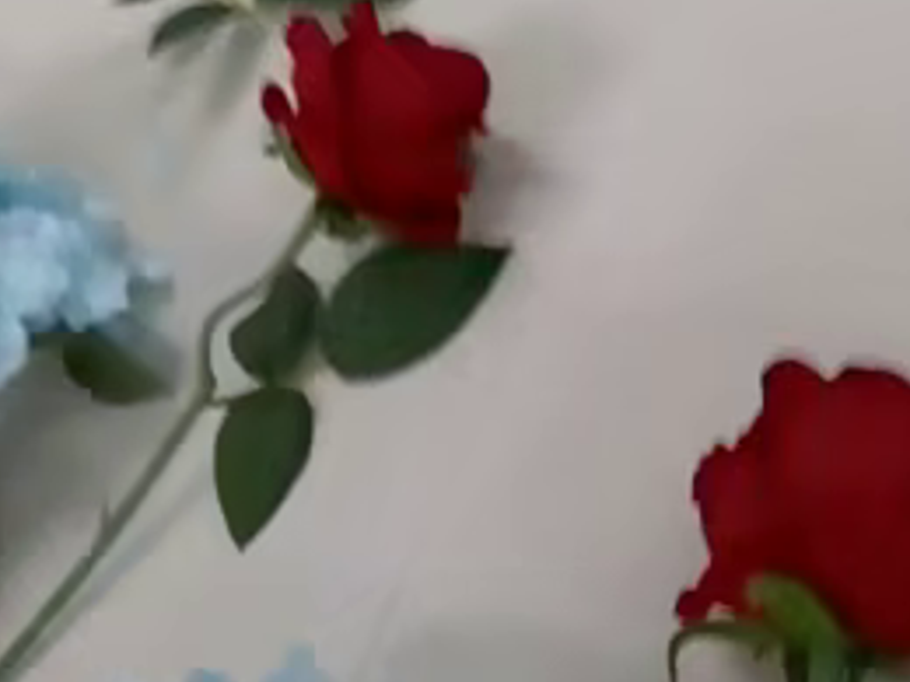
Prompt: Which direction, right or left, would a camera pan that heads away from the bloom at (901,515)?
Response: left

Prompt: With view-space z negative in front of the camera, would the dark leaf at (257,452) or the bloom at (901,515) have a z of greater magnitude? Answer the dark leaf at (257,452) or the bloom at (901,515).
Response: the dark leaf

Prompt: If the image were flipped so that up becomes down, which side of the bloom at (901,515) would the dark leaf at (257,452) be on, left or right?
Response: left

